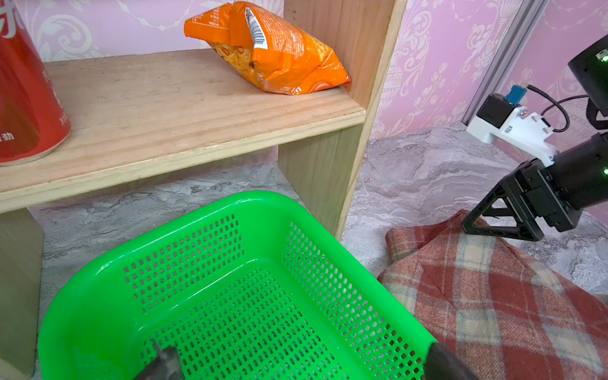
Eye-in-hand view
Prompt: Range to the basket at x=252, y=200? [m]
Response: That's 0.366 metres.

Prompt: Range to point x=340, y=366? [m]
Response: That's 0.325 metres.

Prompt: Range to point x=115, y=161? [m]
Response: That's 0.209 metres.

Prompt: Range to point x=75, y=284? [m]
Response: That's 0.264 metres.

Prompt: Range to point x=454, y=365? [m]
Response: That's 0.080 metres.

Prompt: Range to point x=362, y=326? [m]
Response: That's 0.308 metres.

